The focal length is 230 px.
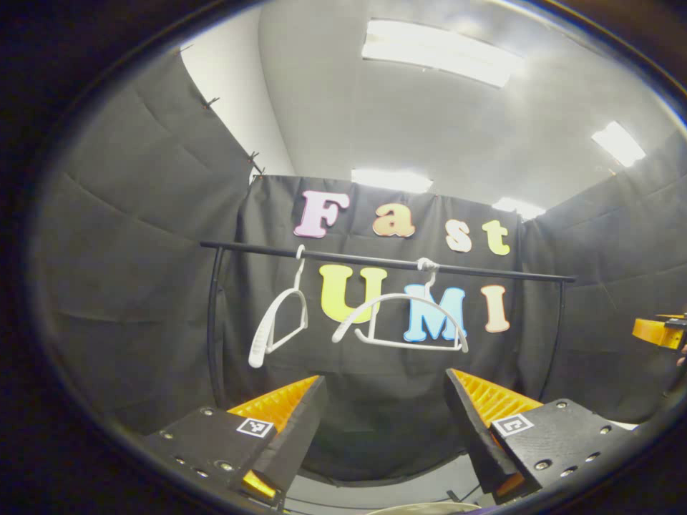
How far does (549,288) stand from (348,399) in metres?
1.217

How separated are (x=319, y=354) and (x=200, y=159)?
45.44 inches

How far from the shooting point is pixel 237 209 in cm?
117.7

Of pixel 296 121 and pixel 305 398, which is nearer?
pixel 305 398

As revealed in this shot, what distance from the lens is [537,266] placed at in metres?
0.952

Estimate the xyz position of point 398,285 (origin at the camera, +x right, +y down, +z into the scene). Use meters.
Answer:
(0.266, 0.154, 1.089)

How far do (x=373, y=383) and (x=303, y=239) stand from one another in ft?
2.748

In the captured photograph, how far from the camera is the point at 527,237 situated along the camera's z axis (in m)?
1.084

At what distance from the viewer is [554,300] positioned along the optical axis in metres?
0.818

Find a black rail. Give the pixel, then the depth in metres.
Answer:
(492, 272), 0.421 metres

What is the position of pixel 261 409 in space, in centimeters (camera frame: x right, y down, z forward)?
(-5.0, 9.4, 9.4)

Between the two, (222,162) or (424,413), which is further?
(222,162)

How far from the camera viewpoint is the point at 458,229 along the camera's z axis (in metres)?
1.213

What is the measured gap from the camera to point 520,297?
0.950 m

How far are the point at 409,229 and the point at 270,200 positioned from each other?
80.4 cm

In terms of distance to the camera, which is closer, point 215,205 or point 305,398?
point 305,398

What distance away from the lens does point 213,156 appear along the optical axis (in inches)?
36.87

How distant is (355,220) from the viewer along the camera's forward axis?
1.209 meters
